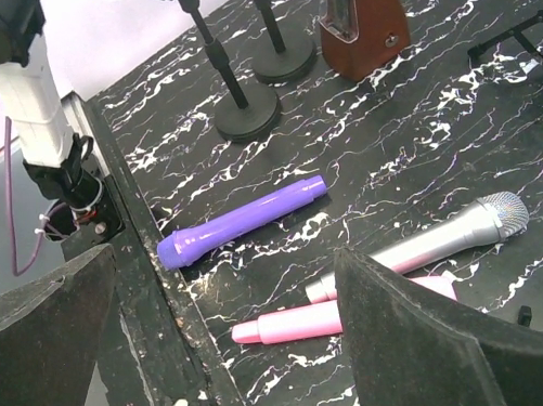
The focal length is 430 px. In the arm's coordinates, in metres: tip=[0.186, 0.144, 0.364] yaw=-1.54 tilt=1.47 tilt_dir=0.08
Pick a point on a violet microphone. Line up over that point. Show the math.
Violet microphone: at (184, 247)
Where the gripper would land: (358, 403)
Error right in the image ≈ -0.180 m
Error up in the image ≈ 0.186 m
Image right, in the arm's axes = (cos(yaw), sin(yaw)) = (cos(-1.54), sin(-1.54)) = (0.031, -1.000)
Image up, in the arm's axes = (-sin(yaw), cos(yaw)) = (1.000, 0.031)
Move = error right × image right + error up × image up = -0.180 × (0.031, -1.000) + 0.186 × (1.000, 0.031) = (0.180, 0.186) m
Goal = tip + move = (0.186, 0.144) + (0.180, 0.186) = (0.366, 0.330) m
Length of the move = √(0.180² + 0.186²) = 0.259 m
Lined up already (within 0.02 m)? 0.259 ≥ 0.02, so no
